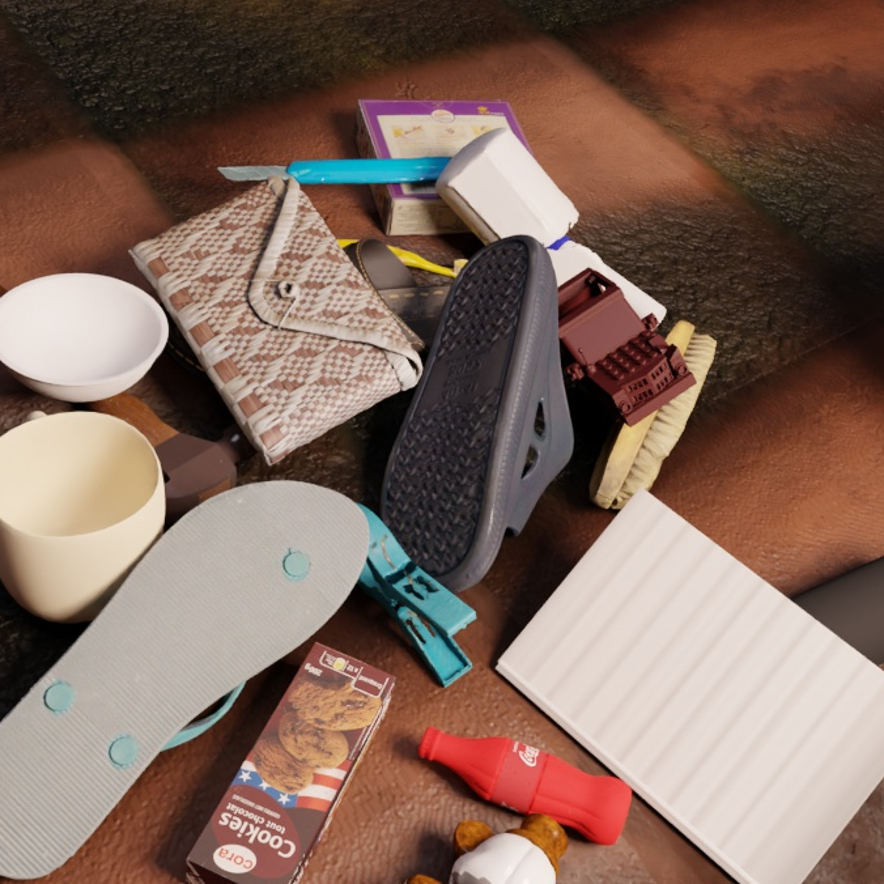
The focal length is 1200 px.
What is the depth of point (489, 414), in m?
0.769
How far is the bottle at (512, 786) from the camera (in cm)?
66.8
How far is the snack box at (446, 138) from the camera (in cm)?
105.2
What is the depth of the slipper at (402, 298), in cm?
87.1
